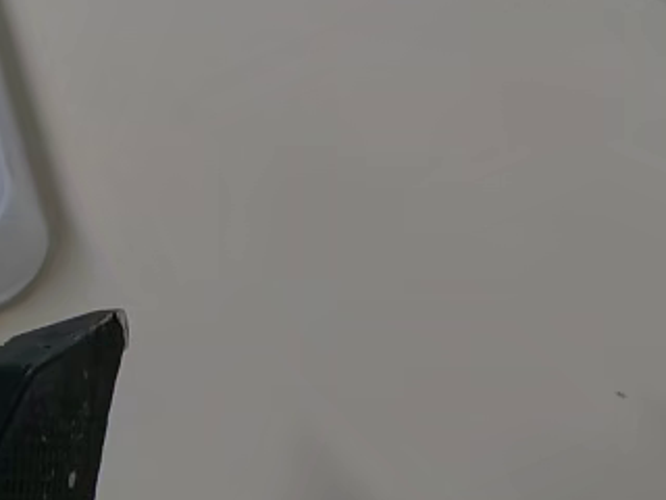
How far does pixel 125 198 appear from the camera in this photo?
0.230 meters

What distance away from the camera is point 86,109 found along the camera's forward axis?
25.1cm

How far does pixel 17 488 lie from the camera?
0.223 ft

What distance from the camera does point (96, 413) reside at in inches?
3.58

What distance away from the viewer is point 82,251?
0.223 m

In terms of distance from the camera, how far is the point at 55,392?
0.078 metres

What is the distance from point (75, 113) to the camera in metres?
0.250

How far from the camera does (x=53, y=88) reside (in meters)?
0.257

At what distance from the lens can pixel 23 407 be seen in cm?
7.0
